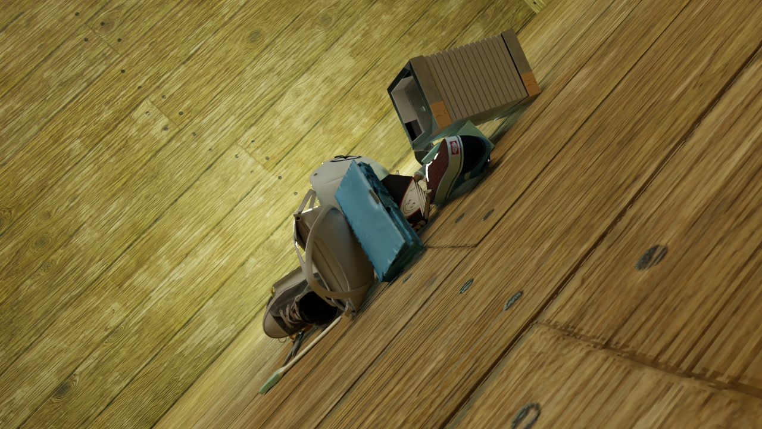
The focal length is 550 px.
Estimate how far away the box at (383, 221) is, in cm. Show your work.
Opposite edges: (349, 165), (405, 266)
Real size across the line of sight ≈ 19.6 cm
Apparent size = √((405 − 349)² + (266 − 165)²) = 115 px
Distance = focal length × real size ÷ apparent size = 550 × 19.6 ÷ 115 = 93.7 cm
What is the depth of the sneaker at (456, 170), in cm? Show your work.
Opposite edges: (426, 188), (488, 140)
Real size across the line of sight ≈ 14.2 cm
Apparent size = √((488 − 426)² + (188 − 140)²) = 78 px
Distance = focal length × real size ÷ apparent size = 550 × 14.2 ÷ 78 = 100.1 cm
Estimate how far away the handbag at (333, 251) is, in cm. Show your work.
Opposite edges: (301, 202), (359, 308)
Real size across the line of sight ≈ 20.2 cm
Apparent size = √((359 − 301)² + (308 − 202)²) = 121 px
Distance = focal length × real size ÷ apparent size = 550 × 20.2 ÷ 121 = 91.8 cm
